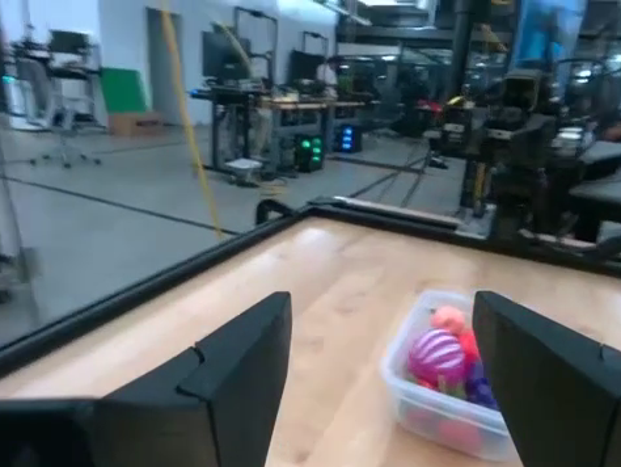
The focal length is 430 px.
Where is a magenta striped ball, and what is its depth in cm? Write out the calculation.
Position in the image: (436, 353)
Endpoints: (436, 329), (436, 385)
Apparent size = 385 − 329 = 56 px
Real size ≈ 4.6 cm
Depth = focal length × real size ÷ apparent size = 430 × 4.6 ÷ 56 = 35.3 cm
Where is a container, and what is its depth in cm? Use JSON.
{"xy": [453, 421], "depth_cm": 29.8}
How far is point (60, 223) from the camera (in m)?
2.970
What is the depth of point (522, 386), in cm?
8.3
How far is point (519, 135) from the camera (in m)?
0.503
